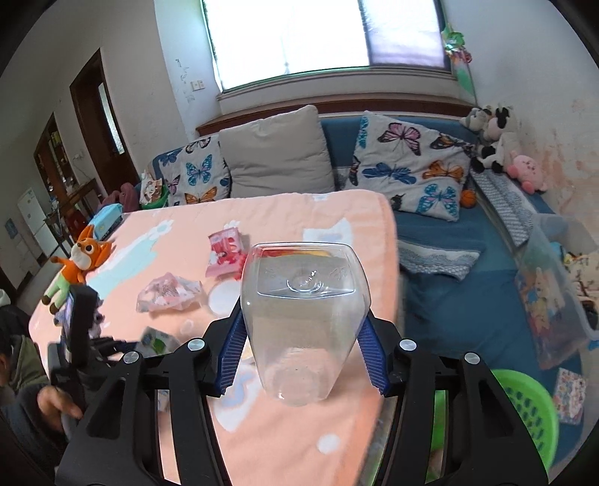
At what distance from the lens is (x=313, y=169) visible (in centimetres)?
111.6

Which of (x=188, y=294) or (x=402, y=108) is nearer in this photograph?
(x=188, y=294)

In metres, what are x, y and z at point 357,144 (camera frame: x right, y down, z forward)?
(0.280, -0.489, 1.066)

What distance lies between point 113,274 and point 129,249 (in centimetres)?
10.1

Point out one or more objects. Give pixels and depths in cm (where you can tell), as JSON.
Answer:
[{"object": "orange fox toy", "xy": [81, 258]}, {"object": "sofa", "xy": [468, 232], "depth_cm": 76.6}, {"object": "clear plastic bottle", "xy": [303, 322]}, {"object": "window", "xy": [292, 37]}]

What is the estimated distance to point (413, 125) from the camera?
0.91 m

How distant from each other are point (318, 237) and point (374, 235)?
0.344 feet

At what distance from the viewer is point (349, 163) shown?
1155 mm

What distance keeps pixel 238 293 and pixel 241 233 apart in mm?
168

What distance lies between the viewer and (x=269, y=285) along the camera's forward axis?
3.90 inches

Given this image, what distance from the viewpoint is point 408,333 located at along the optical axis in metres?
0.53

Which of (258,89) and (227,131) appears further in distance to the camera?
(258,89)

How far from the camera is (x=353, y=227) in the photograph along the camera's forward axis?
17.19 inches

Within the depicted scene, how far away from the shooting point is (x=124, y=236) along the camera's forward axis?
61.5 cm

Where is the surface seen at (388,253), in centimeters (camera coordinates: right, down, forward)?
(14.6, 2.1, 37.0)

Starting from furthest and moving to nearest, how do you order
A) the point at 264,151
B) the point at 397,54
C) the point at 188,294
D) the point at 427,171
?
the point at 397,54
the point at 264,151
the point at 427,171
the point at 188,294

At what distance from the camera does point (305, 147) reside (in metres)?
1.08

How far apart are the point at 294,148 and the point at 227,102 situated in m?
1.22
